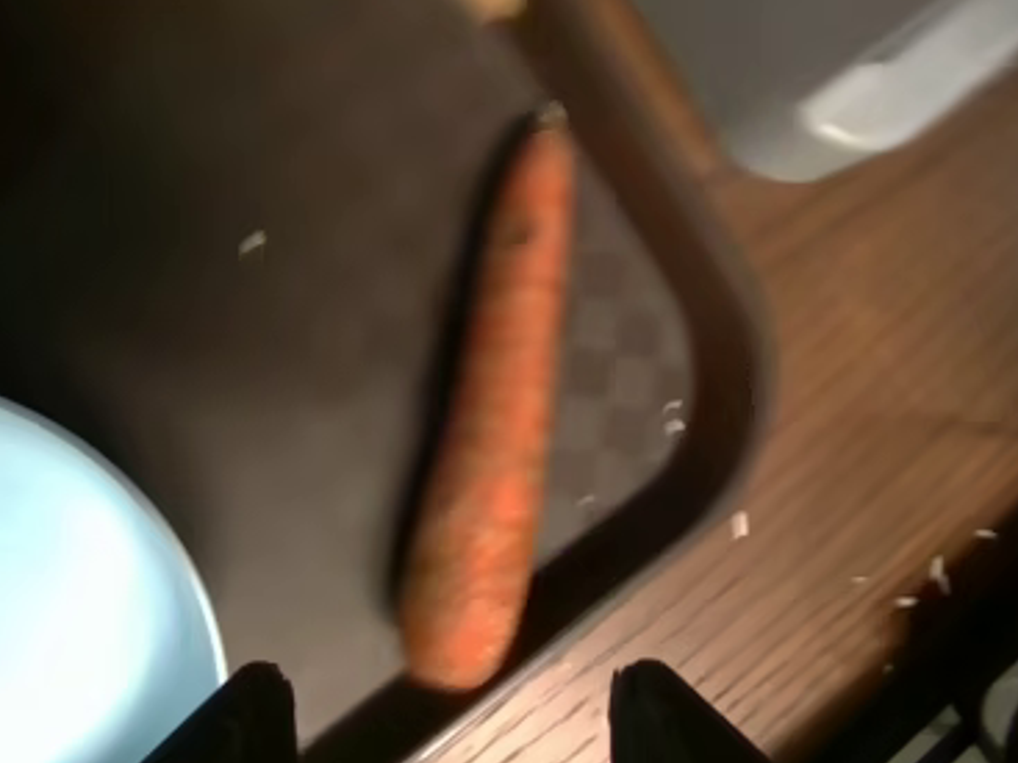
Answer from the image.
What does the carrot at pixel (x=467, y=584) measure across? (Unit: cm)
That'd be about 2.1 centimeters.

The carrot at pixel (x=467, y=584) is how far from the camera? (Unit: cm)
Its depth is about 19.0 centimeters.

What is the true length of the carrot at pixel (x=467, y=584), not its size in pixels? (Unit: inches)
Roughly 5.1 inches at its longest.

